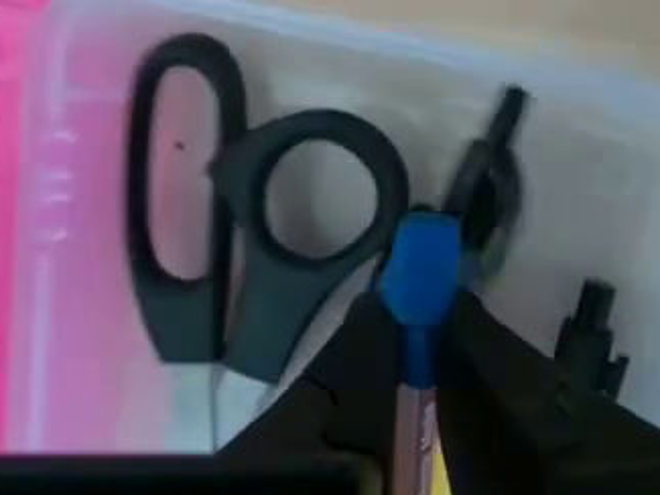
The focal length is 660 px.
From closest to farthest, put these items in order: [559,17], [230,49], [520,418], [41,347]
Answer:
[520,418], [559,17], [230,49], [41,347]

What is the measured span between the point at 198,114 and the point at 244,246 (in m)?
0.03

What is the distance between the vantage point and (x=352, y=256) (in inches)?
5.28

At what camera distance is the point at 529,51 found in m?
0.13

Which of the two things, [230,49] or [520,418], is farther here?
[230,49]

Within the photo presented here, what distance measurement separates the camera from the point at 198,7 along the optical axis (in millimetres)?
139

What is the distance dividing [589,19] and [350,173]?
0.06 meters

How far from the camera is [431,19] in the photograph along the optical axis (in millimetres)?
132

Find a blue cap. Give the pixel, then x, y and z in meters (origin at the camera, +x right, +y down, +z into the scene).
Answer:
[419, 272], at (0.013, 0.004, 0.094)

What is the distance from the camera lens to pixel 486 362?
0.08 m

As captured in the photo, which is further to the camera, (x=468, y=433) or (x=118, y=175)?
(x=118, y=175)

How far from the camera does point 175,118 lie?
0.15 meters

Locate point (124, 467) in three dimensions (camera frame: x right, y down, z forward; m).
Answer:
(-0.011, 0.012, 0.036)

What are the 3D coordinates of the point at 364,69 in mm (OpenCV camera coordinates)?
(7, -38, 138)

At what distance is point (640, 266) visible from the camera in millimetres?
126

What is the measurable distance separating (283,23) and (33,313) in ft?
0.31

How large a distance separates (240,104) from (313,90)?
0.02m

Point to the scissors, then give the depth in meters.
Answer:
(238, 246), 0.147 meters

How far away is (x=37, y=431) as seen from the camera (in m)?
0.17
